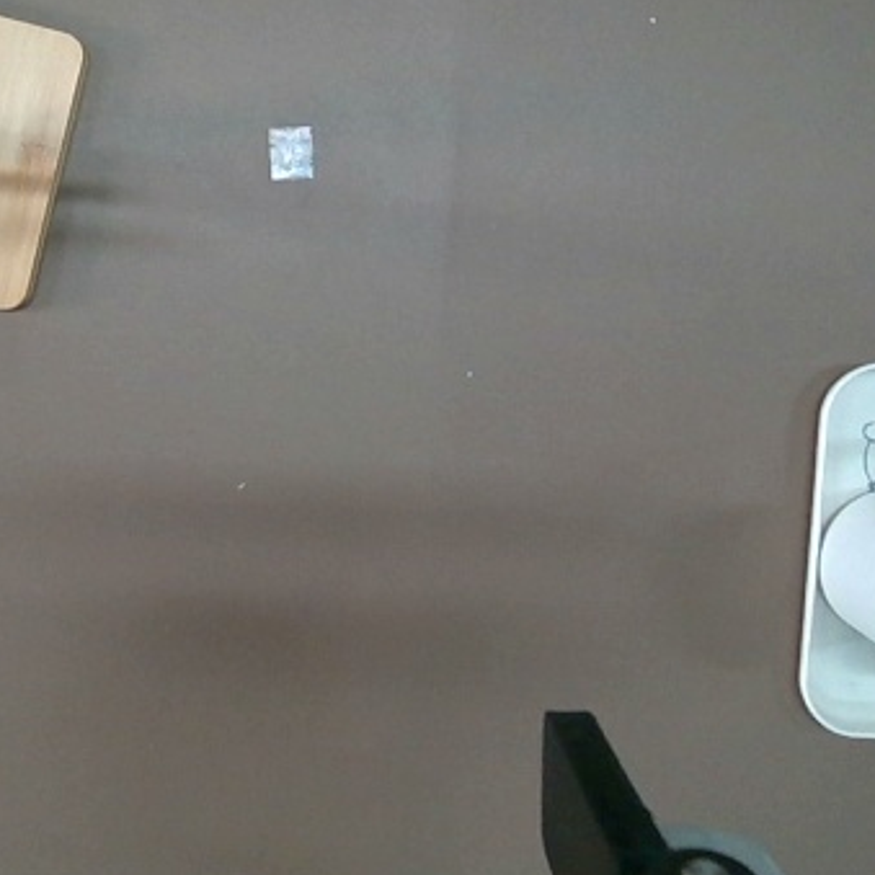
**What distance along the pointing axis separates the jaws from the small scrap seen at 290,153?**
~41.8 centimetres

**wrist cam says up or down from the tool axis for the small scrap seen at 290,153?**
Up

